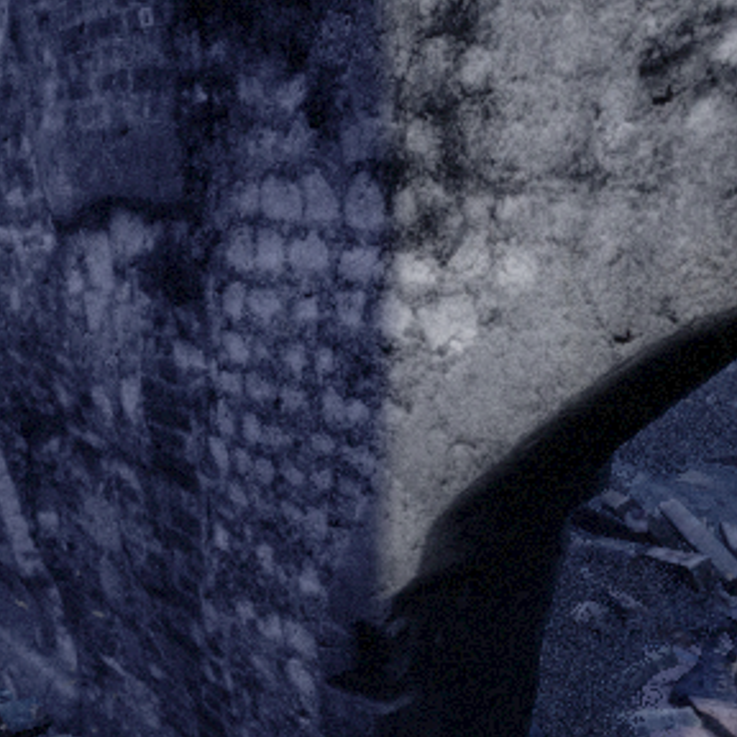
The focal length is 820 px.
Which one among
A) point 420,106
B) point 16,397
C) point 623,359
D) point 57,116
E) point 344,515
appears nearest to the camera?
point 623,359

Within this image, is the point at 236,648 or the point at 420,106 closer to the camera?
the point at 420,106

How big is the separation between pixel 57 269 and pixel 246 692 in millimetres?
1672

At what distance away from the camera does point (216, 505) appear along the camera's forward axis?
2632mm

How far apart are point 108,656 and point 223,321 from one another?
204 centimetres

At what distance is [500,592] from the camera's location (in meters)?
2.37

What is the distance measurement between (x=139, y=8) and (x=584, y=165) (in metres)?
1.53

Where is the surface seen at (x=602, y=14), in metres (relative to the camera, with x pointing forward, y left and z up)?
(1.44, -0.40, 0.58)

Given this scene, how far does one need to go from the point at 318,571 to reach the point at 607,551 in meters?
4.43

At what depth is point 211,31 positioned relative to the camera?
7.40 ft

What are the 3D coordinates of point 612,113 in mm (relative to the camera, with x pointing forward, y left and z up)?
(1450, -423, 424)

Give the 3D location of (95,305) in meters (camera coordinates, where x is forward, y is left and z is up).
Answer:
(3.03, 0.95, 0.19)

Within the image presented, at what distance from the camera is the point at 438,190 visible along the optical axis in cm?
177

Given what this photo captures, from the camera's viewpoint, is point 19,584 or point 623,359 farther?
point 19,584

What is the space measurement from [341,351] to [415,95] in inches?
23.8

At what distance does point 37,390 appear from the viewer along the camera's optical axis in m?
3.57

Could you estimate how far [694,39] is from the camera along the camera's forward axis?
1334 mm

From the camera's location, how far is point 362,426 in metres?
2.03

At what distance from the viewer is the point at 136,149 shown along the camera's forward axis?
8.53 ft

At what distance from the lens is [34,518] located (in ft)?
12.5

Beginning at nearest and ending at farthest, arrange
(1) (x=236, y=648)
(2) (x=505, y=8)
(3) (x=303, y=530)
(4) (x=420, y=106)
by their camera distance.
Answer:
(2) (x=505, y=8) → (4) (x=420, y=106) → (3) (x=303, y=530) → (1) (x=236, y=648)

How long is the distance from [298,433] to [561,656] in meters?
3.09

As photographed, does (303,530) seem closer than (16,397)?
Yes
